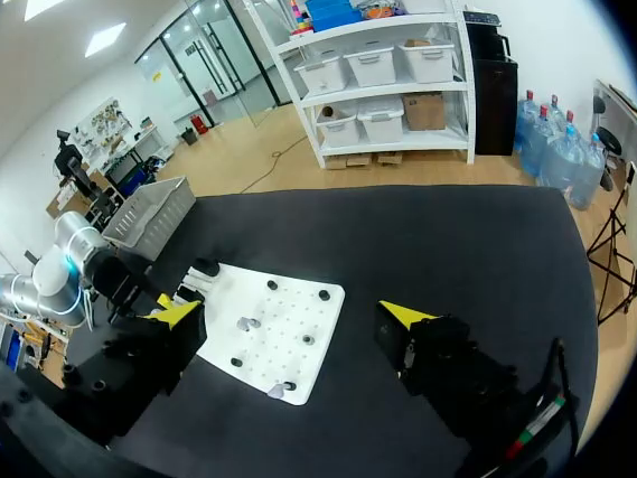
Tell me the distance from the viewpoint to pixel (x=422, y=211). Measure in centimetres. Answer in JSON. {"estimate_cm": 33.6}
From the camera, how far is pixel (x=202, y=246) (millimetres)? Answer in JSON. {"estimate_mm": 453}
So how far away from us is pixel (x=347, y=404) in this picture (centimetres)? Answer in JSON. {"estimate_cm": 20.8}
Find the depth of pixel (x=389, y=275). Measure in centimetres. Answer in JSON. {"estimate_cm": 29.2}
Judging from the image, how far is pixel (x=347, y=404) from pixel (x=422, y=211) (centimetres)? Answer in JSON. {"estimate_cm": 28.3}
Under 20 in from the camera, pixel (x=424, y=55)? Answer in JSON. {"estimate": false}
